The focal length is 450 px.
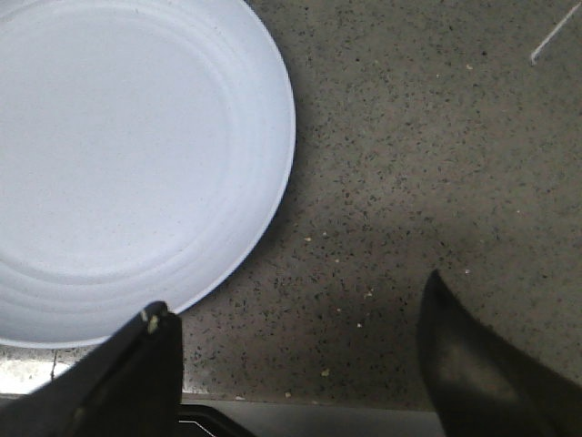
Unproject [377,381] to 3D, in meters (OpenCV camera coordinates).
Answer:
(0.048, 0.092, 0.239)

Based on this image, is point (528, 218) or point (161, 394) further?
point (528, 218)

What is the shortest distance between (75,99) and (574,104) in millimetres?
309

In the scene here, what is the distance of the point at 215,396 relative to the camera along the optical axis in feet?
0.764

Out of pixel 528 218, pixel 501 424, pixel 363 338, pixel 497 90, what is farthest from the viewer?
pixel 497 90

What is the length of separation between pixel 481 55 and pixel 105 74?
0.779 ft

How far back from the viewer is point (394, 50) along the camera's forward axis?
0.951 feet

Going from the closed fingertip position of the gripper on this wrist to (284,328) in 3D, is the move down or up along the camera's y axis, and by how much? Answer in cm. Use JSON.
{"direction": "down", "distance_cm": 3.3}

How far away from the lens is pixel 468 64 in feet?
0.952

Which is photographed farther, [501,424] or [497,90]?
[497,90]

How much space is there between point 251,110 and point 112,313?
13.4 centimetres

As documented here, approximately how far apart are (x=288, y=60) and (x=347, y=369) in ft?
0.614

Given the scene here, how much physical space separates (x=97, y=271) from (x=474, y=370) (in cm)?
21.0

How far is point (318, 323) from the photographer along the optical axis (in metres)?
0.245

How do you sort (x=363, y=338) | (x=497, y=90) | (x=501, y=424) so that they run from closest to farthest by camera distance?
(x=501, y=424), (x=363, y=338), (x=497, y=90)

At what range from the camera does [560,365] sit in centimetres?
24.6

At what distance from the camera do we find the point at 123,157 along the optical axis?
26.1 centimetres

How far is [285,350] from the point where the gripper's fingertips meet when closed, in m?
0.131

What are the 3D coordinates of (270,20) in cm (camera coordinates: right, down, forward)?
(-1.1, -12.1, 29.1)

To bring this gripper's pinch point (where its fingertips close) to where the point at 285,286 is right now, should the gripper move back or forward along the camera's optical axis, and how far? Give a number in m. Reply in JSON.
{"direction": "forward", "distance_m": 0.132}

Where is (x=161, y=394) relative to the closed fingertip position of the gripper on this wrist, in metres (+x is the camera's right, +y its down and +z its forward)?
(-0.031, 0.010, -0.016)

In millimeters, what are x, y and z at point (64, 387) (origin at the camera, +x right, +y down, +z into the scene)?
(-38, 30, 76)

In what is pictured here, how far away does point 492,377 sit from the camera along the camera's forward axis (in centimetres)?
7.7

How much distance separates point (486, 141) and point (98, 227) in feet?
0.769

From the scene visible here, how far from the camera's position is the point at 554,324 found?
25.1 centimetres

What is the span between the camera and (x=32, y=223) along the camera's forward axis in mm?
250

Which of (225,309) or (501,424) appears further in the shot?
(225,309)
